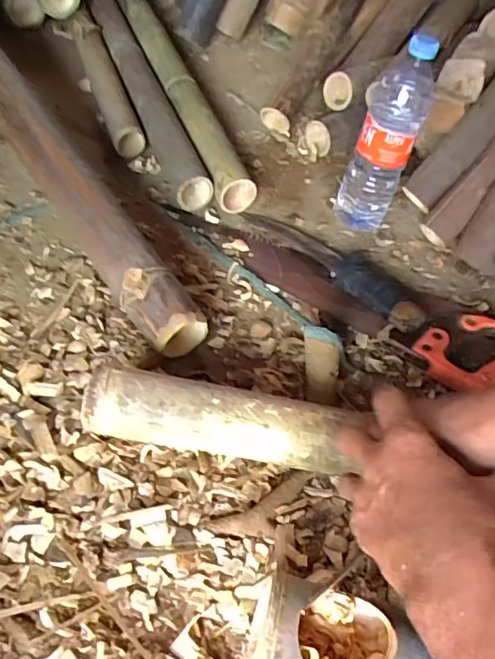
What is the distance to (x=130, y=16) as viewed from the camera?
1.023 metres

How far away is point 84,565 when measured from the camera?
0.455 meters

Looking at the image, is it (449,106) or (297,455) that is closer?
(297,455)

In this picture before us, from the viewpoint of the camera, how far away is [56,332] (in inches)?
24.43

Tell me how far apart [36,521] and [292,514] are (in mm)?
231

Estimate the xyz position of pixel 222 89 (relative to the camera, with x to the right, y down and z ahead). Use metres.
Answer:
(-0.045, -0.412, 0.999)

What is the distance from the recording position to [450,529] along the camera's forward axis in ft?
0.973

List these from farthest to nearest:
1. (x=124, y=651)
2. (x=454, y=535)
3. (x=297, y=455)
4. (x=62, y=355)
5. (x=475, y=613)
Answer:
1. (x=62, y=355)
2. (x=297, y=455)
3. (x=124, y=651)
4. (x=454, y=535)
5. (x=475, y=613)

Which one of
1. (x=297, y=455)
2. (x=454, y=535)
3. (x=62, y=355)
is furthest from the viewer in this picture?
(x=62, y=355)

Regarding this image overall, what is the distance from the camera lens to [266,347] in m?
0.632

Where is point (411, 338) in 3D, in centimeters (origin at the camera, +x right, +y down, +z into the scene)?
(18.7, 1.1, 63.7)

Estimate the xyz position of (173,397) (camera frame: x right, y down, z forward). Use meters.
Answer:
(-0.067, 0.063, 0.498)

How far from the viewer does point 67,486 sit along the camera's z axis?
49.2 centimetres

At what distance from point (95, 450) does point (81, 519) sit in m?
0.068

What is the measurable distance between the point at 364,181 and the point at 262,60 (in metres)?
0.473

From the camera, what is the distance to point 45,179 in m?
0.684

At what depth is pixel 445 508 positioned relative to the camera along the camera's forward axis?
308 mm

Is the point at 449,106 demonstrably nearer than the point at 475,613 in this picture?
No

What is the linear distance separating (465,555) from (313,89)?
0.893m

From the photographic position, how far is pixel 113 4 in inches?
41.75

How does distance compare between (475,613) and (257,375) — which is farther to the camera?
(257,375)

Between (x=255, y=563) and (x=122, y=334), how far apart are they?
297mm
